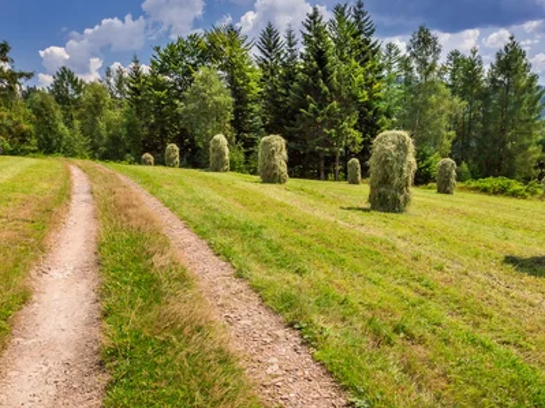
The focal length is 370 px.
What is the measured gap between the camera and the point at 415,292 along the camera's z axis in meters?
6.97

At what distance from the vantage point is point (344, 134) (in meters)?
35.9

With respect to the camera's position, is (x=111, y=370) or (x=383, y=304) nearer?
(x=111, y=370)

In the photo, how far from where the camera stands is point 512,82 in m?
43.6

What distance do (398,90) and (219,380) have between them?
1753 inches

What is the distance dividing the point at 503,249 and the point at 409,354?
24.8ft

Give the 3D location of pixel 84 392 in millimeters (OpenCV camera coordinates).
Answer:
(-1988, 1993, 3920)

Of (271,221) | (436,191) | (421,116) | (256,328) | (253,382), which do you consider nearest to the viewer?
(253,382)

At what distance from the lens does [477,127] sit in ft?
156

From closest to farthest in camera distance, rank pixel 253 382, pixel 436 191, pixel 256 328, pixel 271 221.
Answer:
pixel 253 382 → pixel 256 328 → pixel 271 221 → pixel 436 191

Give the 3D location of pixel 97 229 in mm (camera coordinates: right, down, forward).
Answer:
(-4546, 678, 9705)

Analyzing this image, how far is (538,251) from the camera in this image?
10433 mm

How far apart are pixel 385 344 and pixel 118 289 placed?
432 centimetres

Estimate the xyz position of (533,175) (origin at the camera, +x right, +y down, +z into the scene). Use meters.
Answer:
(31.66, -3.48, 43.26)

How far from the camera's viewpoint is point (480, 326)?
5.72 m

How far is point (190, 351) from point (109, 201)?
31.7 feet

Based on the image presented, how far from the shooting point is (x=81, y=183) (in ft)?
57.9

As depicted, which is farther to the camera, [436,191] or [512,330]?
[436,191]

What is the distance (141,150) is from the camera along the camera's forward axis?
53564 millimetres

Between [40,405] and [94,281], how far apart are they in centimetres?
307

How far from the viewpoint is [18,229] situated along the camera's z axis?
30.2ft

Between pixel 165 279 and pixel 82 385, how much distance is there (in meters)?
2.54

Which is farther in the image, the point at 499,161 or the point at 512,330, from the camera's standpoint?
the point at 499,161
